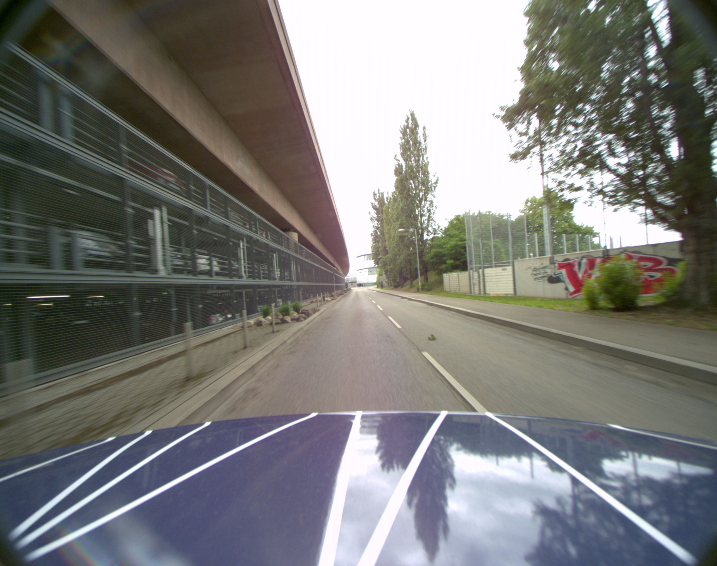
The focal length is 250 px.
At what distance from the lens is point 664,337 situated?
5.84 metres

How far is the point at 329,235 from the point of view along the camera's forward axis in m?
42.3

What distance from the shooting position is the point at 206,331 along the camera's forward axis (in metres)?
9.04

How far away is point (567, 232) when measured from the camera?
3487cm

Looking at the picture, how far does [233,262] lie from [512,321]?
1152cm

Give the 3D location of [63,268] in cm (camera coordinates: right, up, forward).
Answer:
(-577, 33, 490)

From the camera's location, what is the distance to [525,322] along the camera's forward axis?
8262 millimetres

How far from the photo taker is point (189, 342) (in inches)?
322

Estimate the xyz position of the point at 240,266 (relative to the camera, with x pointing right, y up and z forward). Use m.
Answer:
(-5.82, 0.97, 12.31)

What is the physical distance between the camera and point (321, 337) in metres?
8.11

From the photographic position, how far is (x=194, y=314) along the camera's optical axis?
28.2 feet

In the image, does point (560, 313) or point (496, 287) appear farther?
point (496, 287)

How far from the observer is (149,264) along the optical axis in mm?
7057

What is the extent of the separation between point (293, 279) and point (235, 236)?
9363 millimetres

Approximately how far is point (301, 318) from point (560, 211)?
1231 centimetres

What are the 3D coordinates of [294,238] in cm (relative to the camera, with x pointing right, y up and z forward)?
(-682, 490, 2625)

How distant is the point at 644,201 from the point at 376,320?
9.75 metres

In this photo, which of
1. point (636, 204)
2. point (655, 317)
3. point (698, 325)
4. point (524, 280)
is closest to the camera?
point (698, 325)

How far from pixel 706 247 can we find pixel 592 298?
294cm

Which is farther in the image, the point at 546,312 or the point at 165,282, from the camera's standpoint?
the point at 546,312

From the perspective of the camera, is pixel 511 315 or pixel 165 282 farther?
pixel 511 315

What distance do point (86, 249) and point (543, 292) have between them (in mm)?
20819

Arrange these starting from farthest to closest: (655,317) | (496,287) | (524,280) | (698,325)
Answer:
(496,287) > (524,280) > (655,317) > (698,325)
